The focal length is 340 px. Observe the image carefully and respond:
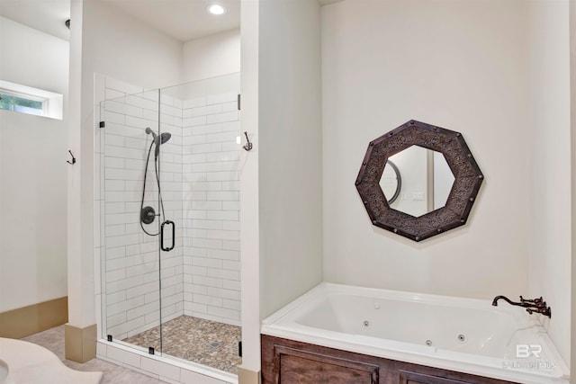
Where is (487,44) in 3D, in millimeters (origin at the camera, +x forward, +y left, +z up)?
(2279, -1328, 983)

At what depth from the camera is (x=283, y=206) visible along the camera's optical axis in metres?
2.20

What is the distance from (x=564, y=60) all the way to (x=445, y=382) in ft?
4.90

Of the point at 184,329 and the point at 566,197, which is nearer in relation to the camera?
the point at 566,197

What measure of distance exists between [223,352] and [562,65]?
2.47 metres

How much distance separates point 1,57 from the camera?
9.38 feet

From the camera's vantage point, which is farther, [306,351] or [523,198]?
[523,198]

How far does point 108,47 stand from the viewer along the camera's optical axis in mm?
2727

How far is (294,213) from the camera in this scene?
234 centimetres

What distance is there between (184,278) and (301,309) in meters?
1.17

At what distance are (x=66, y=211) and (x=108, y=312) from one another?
120 cm

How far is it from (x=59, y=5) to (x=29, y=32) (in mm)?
577

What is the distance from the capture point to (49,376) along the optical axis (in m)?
0.94

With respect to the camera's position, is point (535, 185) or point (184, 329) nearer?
point (535, 185)

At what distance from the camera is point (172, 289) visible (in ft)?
9.27

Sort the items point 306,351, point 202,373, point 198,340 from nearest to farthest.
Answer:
point 306,351, point 202,373, point 198,340

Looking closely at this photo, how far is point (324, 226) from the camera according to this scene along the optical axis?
2.77m

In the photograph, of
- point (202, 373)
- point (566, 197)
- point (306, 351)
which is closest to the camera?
point (566, 197)

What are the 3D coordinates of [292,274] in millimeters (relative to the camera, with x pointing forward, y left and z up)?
(2289, -27, -554)

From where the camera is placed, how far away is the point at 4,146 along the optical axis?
2811 mm

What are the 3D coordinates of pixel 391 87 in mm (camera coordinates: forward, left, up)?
(2537, -771, 774)

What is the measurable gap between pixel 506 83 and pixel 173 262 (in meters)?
2.75

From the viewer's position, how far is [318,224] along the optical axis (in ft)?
8.84
